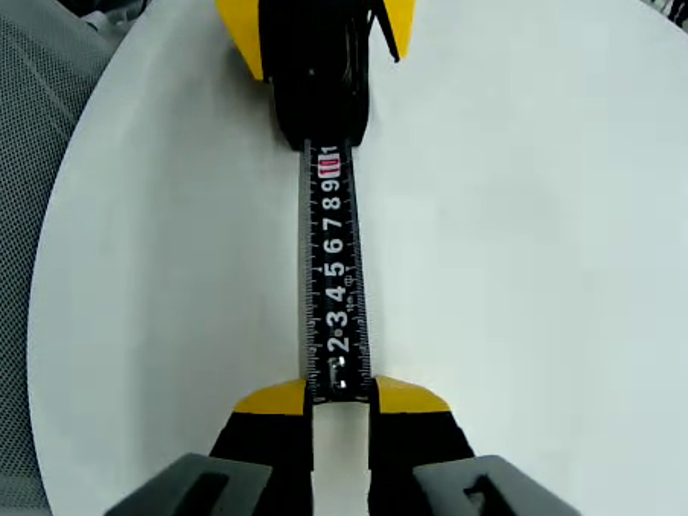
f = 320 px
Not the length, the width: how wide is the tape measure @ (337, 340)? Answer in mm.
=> 21 millimeters
